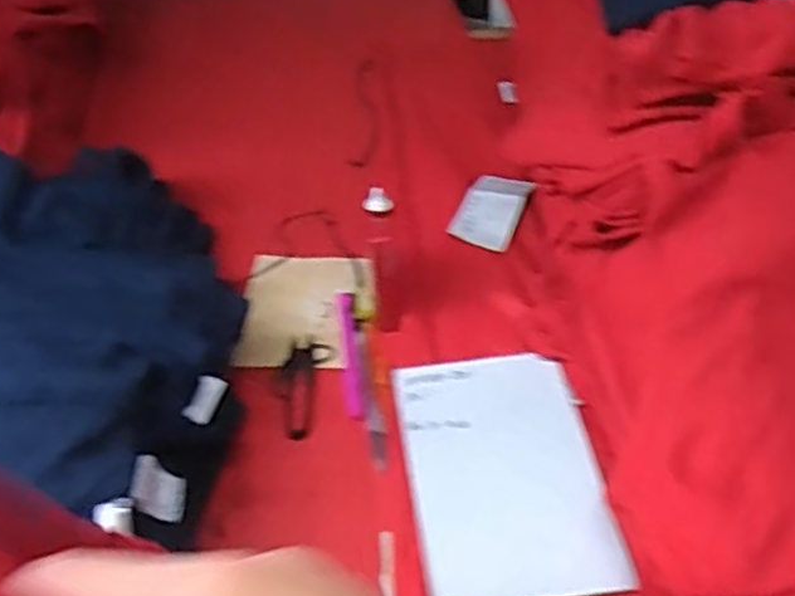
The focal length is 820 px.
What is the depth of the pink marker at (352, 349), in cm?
64.5
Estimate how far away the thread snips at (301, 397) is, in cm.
63.0
